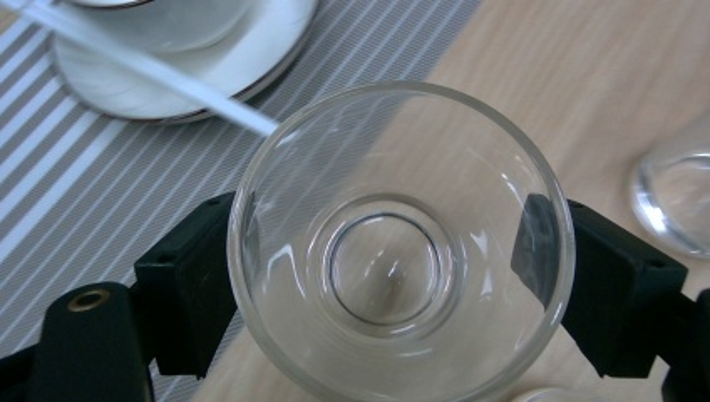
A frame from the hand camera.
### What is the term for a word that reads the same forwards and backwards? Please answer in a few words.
A palindrome

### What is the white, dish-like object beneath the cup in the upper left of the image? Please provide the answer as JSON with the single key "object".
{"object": "saucer"}

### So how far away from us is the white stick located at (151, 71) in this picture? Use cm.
approx. 21.1 cm

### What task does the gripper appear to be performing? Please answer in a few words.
Grasping a clear bowl-like vessel

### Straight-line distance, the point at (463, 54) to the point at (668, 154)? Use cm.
approx. 12.6 cm

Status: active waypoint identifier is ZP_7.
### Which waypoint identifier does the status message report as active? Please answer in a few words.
ZP_7

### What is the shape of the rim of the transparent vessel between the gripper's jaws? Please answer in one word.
Round

